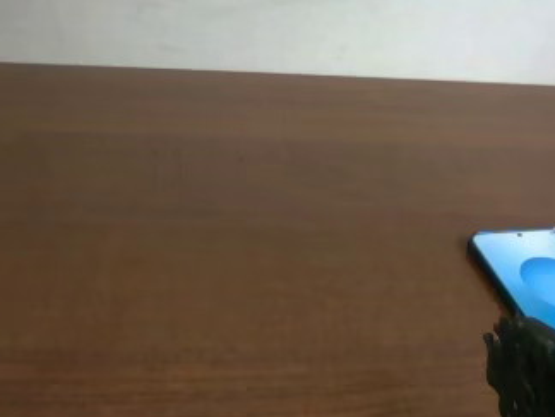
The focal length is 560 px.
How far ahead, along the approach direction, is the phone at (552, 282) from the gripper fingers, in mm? roughly 205 mm
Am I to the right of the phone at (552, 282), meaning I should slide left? no
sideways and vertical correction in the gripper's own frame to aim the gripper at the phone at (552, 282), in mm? 192 mm to the right and 158 mm down
